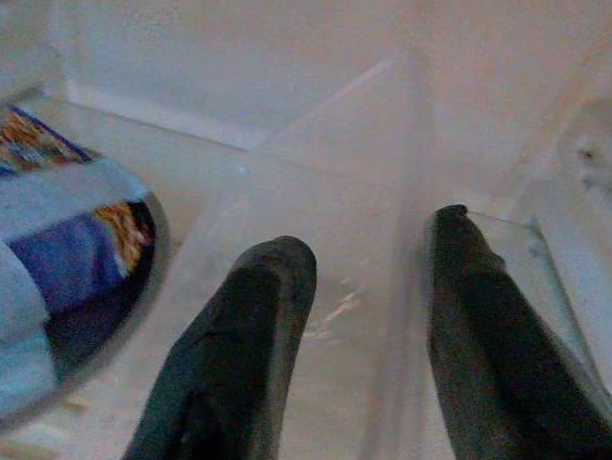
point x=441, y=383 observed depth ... 8cm
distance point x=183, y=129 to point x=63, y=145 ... 13cm
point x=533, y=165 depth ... 29cm
